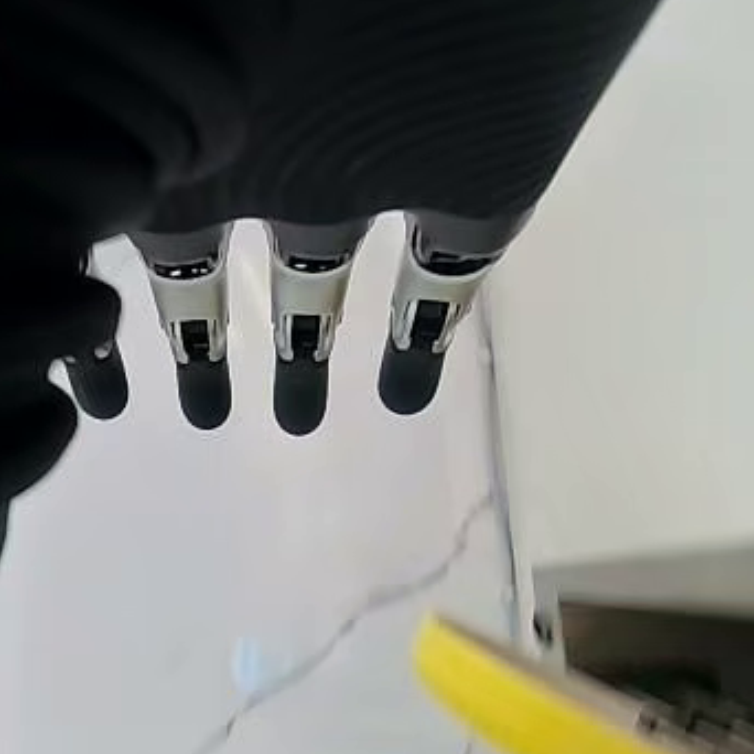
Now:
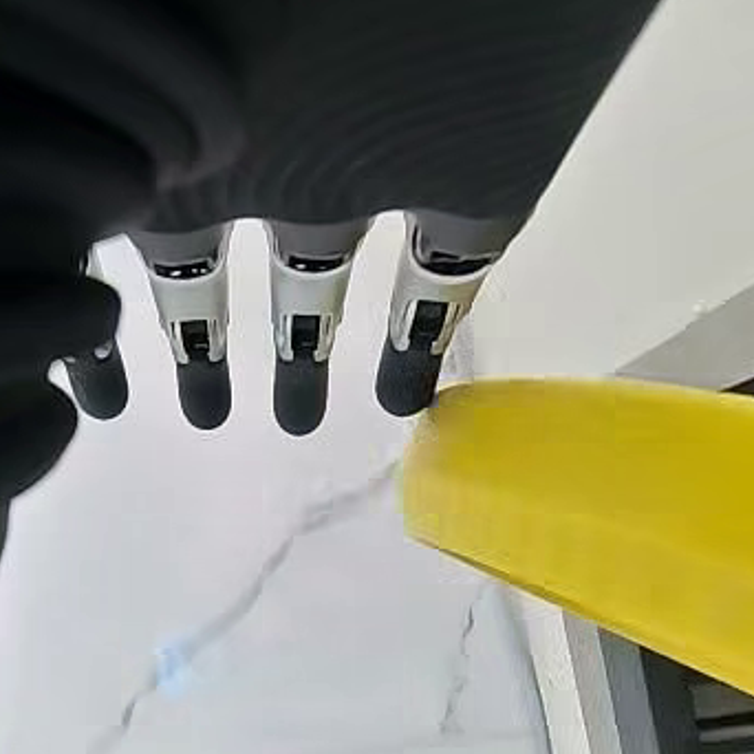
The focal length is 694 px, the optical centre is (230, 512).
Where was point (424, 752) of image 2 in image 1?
out of view
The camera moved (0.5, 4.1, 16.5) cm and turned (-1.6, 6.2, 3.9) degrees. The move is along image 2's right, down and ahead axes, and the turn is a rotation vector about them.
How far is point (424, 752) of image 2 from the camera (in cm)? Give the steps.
Match in image 1: out of view, so can't triangulate
Estimated depth: about 45.1 cm
